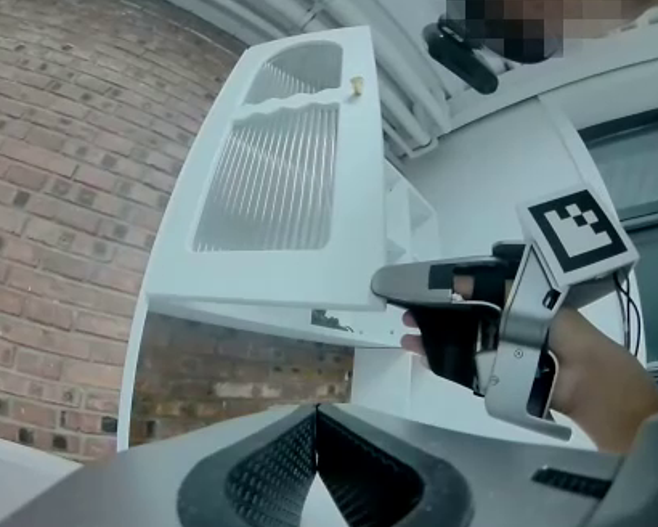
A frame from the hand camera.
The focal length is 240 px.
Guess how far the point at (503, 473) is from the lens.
4.4 centimeters.
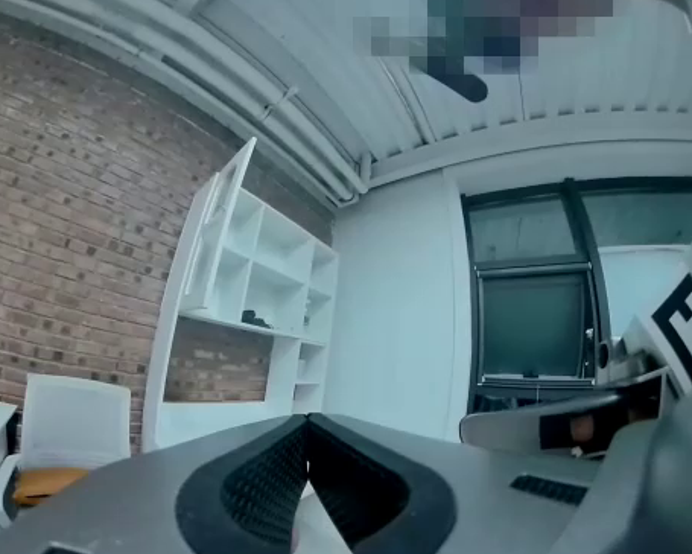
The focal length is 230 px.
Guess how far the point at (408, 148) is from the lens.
202.2 centimeters.
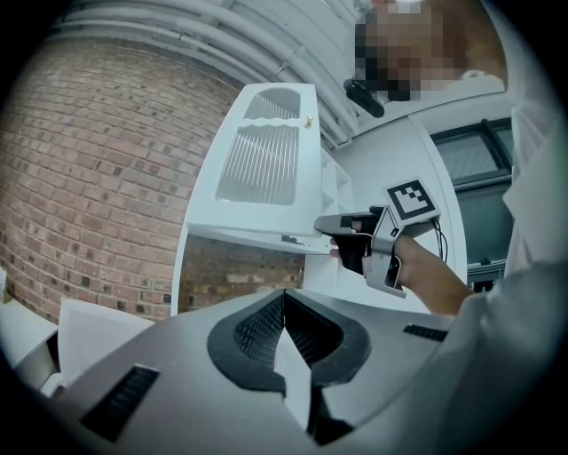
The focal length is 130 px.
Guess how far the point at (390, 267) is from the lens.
14.8 centimeters.
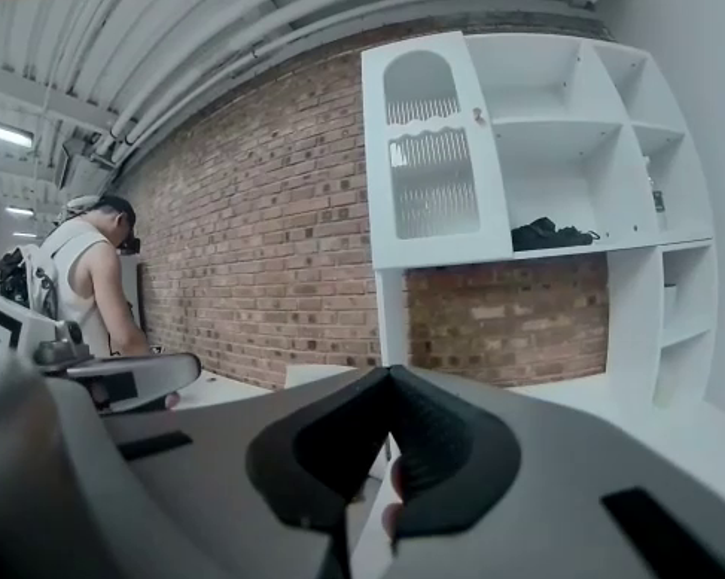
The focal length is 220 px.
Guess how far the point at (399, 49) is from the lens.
41.2 centimeters.
